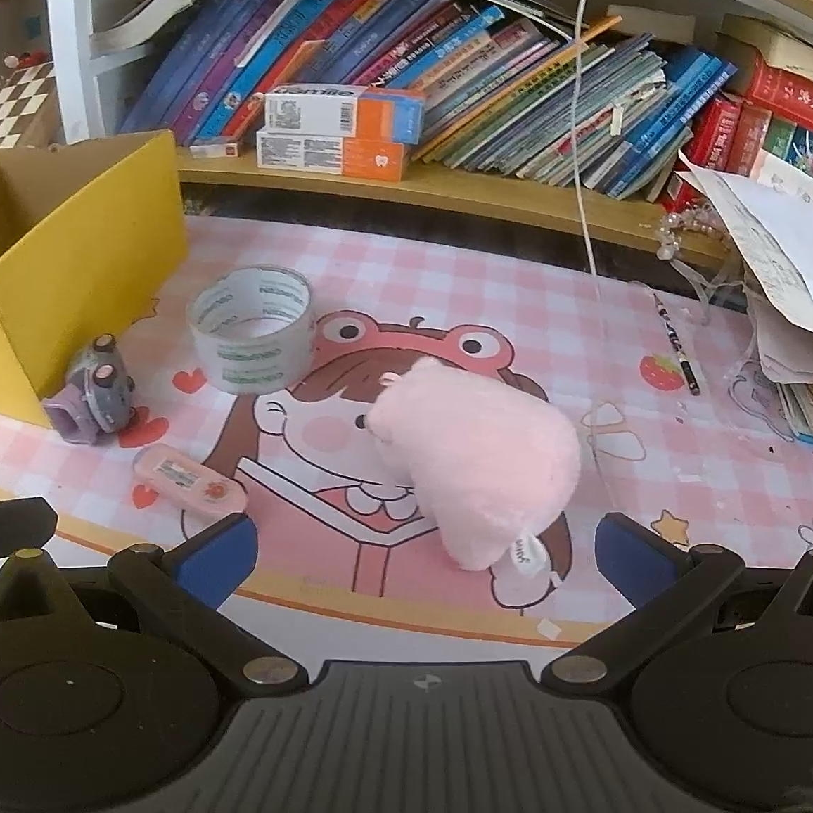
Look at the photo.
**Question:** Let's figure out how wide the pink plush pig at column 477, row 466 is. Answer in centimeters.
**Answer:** It's about 9.9 centimeters across.

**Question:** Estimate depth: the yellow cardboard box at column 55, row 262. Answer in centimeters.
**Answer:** That's 24.6 centimeters.

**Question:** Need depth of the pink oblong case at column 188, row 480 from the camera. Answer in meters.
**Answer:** The pink oblong case at column 188, row 480 sits about 0.244 meters away.

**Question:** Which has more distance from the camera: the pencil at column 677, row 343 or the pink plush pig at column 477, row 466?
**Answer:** Looks like the pencil.

